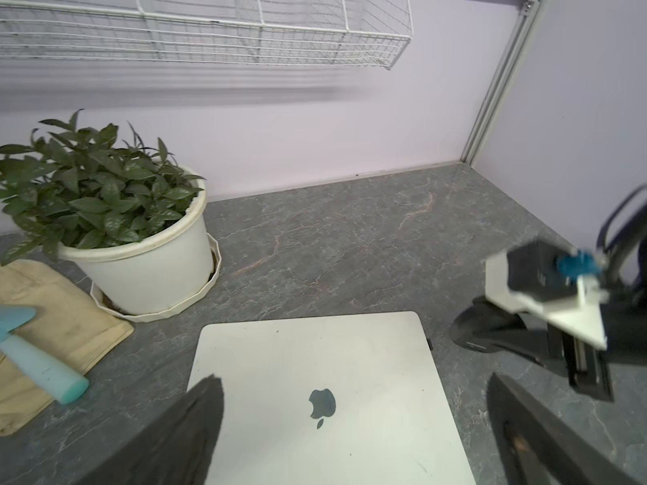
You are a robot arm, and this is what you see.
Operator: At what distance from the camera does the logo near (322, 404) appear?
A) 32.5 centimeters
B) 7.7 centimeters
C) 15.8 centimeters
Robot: A)
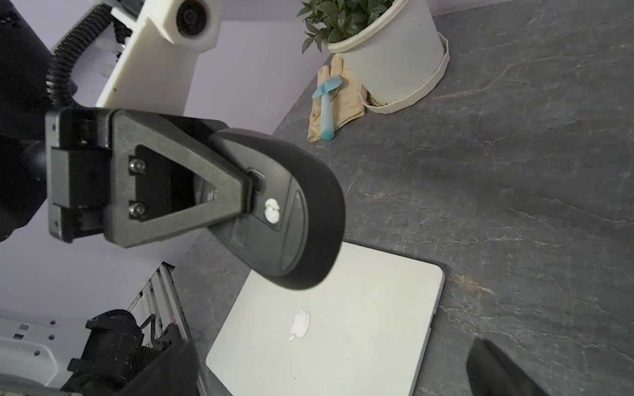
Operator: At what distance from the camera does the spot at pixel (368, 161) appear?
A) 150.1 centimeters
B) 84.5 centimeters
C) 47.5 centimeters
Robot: C)
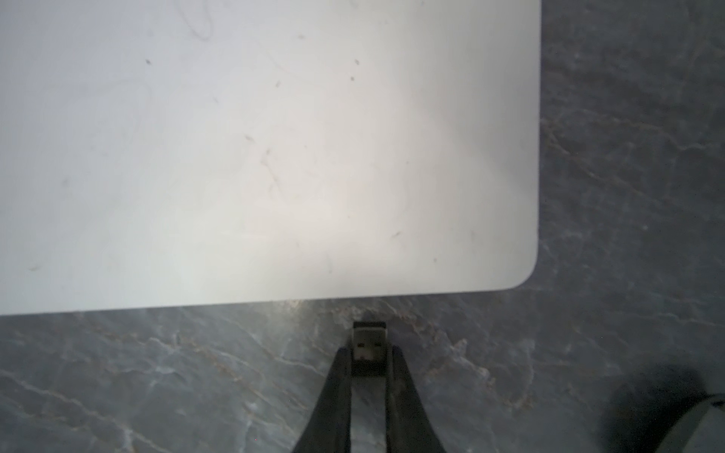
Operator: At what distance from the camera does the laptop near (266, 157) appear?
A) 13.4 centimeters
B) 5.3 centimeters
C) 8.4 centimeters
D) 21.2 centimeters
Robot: C)
